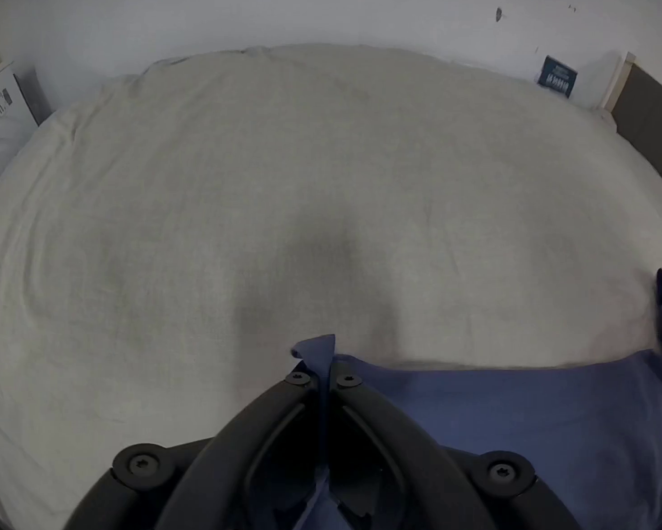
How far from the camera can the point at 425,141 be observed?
0.242 meters

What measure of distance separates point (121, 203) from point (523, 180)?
0.421m

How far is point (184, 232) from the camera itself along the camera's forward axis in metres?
0.177

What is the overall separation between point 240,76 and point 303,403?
467mm

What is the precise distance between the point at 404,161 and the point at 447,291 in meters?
0.131

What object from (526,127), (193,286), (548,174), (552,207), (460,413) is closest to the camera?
(460,413)

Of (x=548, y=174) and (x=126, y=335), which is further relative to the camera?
(x=548, y=174)

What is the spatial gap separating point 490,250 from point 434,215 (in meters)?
0.053

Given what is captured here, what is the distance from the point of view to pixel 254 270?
0.539ft

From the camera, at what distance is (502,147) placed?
0.251 metres

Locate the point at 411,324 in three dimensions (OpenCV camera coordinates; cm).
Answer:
(4.9, 3.7, 15.0)

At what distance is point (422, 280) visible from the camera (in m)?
0.164

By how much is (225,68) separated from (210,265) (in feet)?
1.458

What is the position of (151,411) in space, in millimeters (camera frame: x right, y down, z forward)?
(-109, 92, 115)

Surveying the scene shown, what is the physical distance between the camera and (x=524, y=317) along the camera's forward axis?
0.494ft

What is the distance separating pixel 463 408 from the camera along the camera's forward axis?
13.2cm

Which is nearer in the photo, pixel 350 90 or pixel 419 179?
pixel 419 179

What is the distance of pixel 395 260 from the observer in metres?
0.171

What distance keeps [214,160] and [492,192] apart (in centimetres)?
27.1

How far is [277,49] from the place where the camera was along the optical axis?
0.439 meters

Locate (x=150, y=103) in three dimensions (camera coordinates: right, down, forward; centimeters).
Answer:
(-30.9, -26.9, 30.7)

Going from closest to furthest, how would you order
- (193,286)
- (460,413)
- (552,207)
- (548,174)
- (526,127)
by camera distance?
1. (460,413)
2. (193,286)
3. (552,207)
4. (548,174)
5. (526,127)
